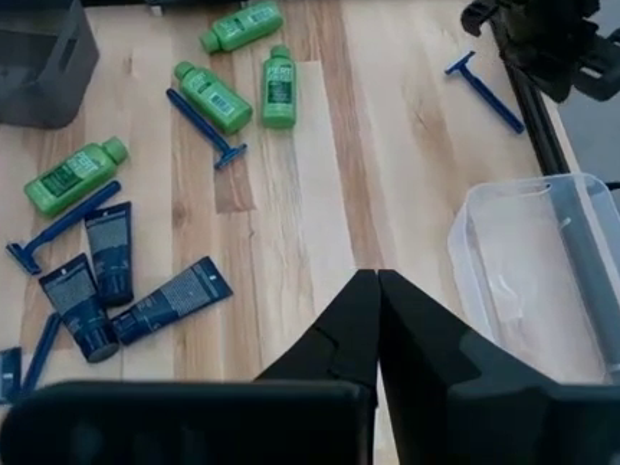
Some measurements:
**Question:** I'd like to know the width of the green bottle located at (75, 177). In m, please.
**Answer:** ~0.039 m

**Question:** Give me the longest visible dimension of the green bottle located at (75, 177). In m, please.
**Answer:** ~0.097 m

